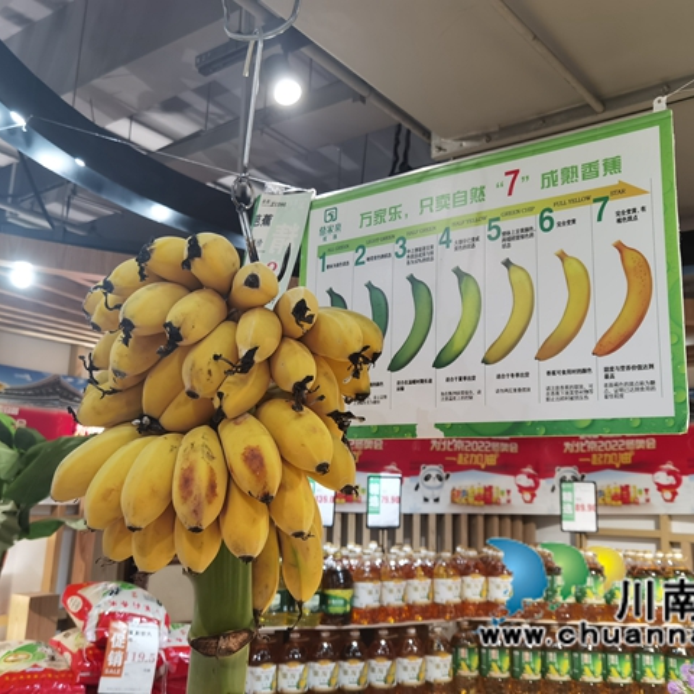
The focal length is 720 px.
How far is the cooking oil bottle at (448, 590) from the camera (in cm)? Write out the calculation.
Edge pixels: (447, 552), (447, 620)
Physical size ~ 31.8 cm
Apparent size = 620 - 552 = 68 px
Distance = focal length * physical size / apparent size = 720 * 31.8 / 68 = 336.7 cm
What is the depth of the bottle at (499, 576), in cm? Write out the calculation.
Edge pixels: (495, 547), (499, 616)
Physical size ~ 34.8 cm
Apparent size = sqrt((499 - 495)**2 + (616 - 547)**2) = 69 px
Distance = focal length * physical size / apparent size = 720 * 34.8 / 69 = 363.1 cm
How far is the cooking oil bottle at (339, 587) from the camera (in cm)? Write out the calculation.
Edge pixels: (336, 550), (336, 625)
Physical size ~ 33.2 cm
Apparent size = 625 - 550 = 75 px
Distance = focal length * physical size / apparent size = 720 * 33.2 / 75 = 318.7 cm
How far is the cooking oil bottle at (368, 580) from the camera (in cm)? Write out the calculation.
Edge pixels: (368, 546), (365, 624)
Physical size ~ 35.1 cm
Apparent size = sqrt((368 - 365)**2 + (624 - 546)**2) = 78 px
Distance = focal length * physical size / apparent size = 720 * 35.1 / 78 = 324.0 cm
